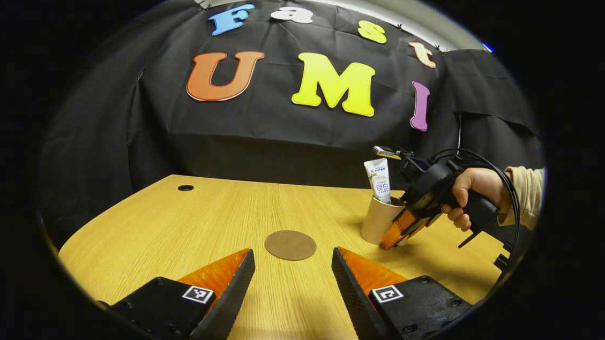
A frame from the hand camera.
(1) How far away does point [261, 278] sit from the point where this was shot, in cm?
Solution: 17.6 centimeters
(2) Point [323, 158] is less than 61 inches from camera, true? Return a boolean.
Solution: True
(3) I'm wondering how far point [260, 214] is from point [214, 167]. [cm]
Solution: 32.4 centimeters
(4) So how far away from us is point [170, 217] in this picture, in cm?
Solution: 25.9 centimeters
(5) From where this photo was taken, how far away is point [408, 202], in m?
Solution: 0.205 meters
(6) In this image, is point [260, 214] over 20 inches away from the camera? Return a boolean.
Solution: False
